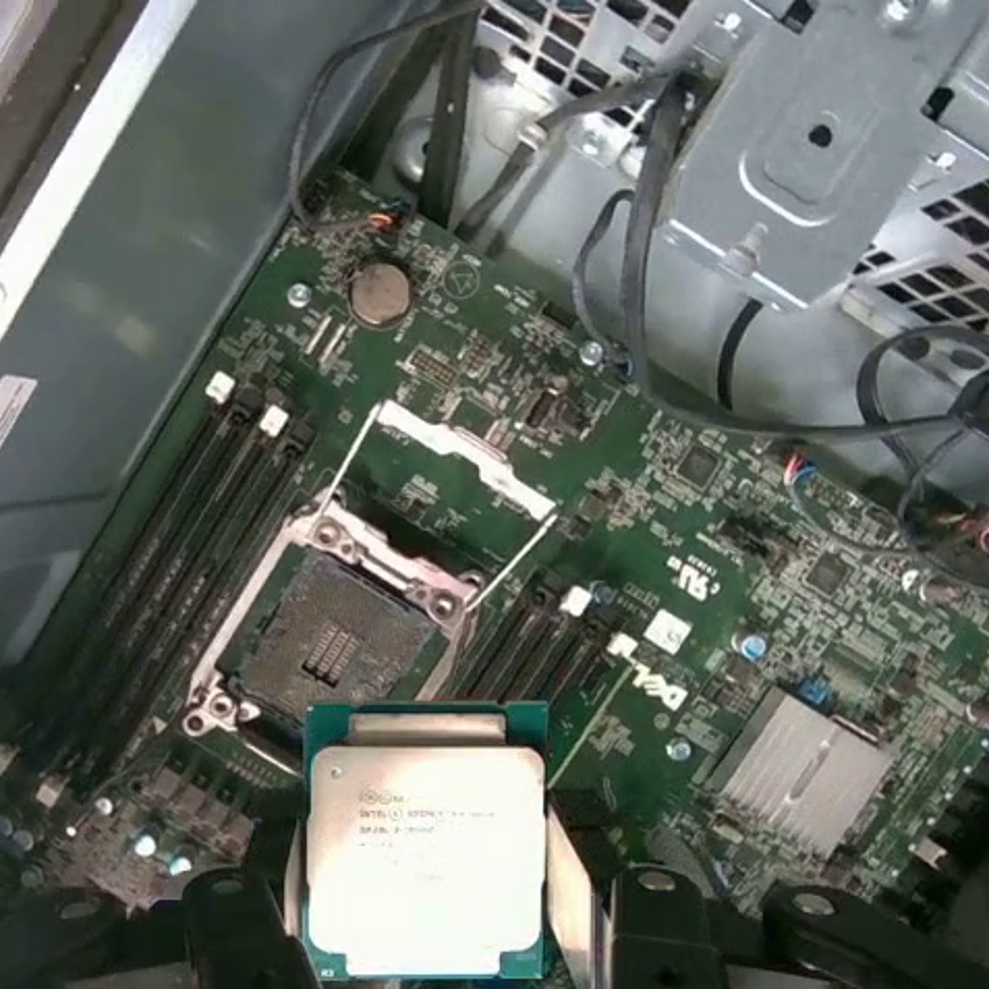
<question>Determine whether the finned heatsink is wider than 10 centimetres.</question>
<answer>No</answer>
<question>Which one is more in the foreground, the finned heatsink or the cpu?</question>
<answer>The cpu</answer>
<question>Please report the distance between the lens and the green motherboard. (in cm) Roughly is fine.</question>
<answer>28 centimetres</answer>
<question>Give the 3D distance separating the green motherboard at (631, 519) and the cpu at (430, 842). (in cm) Roughly is fine.</question>
<answer>17 centimetres</answer>
<question>How far off is the open socket from whoever took this picture? (in cm) Roughly is fine.</question>
<answer>29 centimetres</answer>
